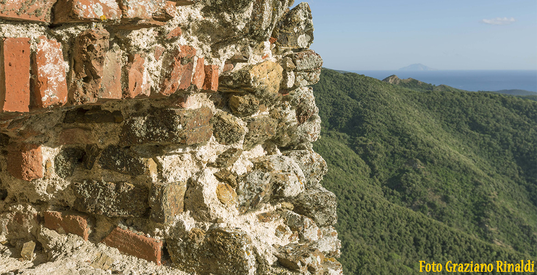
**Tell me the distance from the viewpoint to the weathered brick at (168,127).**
47.4 in.

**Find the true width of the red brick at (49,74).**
2.2 in.

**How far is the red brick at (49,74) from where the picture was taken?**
37.2 in.

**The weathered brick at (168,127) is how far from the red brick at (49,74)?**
12.7 in.

